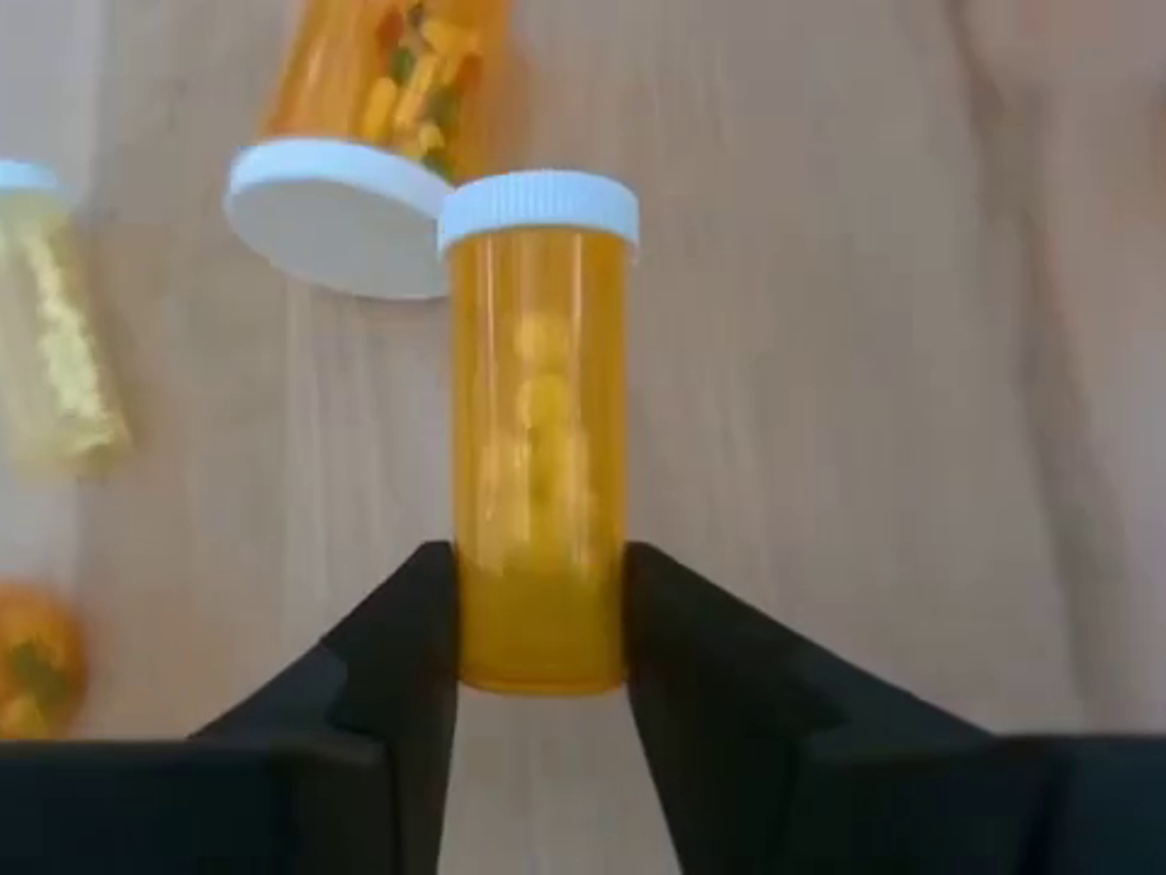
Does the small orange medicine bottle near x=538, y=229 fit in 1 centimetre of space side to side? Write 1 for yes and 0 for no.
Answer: 0
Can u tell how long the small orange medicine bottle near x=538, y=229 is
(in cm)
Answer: It's about 6.1 centimetres long.
